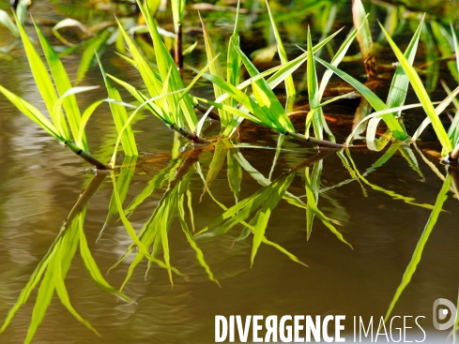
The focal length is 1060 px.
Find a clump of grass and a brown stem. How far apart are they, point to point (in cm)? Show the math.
Clump of grass: pixel (63, 103), depth ~ 150.1 cm
Brown stem: pixel (314, 141), depth ~ 155.6 cm
Gap across the image ~ 36.9 cm
Depth gap = 155.6 - 150.1 = 5.5 cm
Total distance = sqrt(gap across the image**2 + depth gap**2) = sqrt(36.9**2 + 5.5**2) = 37.3 cm
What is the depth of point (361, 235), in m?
1.27
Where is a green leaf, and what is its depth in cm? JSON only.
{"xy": [421, 97], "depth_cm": 148.9}
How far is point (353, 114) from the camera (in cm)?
175.3
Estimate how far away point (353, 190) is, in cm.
139.9
